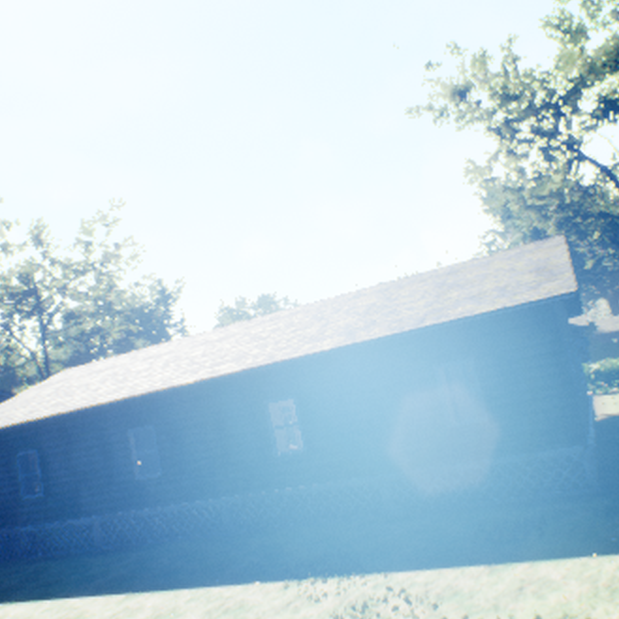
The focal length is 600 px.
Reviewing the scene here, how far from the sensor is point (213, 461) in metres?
17.8

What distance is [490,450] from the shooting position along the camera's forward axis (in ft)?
47.3

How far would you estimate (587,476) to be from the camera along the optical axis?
44.2ft

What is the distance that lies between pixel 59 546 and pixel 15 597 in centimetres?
495

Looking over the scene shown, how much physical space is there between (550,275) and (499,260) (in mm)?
3818

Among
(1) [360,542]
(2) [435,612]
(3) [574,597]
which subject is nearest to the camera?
(3) [574,597]

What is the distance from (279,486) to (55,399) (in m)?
9.09

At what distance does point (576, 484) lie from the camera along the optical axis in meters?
14.6

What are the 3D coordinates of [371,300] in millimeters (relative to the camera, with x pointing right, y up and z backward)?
(2006, 253, -19010)

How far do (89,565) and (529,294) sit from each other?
14.3m

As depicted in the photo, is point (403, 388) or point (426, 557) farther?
point (403, 388)

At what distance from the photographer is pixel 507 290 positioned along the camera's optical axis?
14.4 m

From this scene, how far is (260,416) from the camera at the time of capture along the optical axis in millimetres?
17180

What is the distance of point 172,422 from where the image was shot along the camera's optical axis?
18.5 meters

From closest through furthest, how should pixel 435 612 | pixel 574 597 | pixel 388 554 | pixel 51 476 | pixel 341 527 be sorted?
pixel 574 597
pixel 435 612
pixel 388 554
pixel 341 527
pixel 51 476

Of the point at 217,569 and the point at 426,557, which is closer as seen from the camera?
the point at 426,557

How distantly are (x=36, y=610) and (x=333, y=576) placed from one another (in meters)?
7.20

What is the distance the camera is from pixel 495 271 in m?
16.8

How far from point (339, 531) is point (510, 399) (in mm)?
5369

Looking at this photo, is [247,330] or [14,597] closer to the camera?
[14,597]

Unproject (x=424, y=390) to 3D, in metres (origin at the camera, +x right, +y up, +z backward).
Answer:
(2.95, -2.09, -15.18)

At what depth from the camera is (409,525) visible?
14091 millimetres

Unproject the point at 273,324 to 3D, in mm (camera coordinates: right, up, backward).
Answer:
(-1181, -565, -20710)
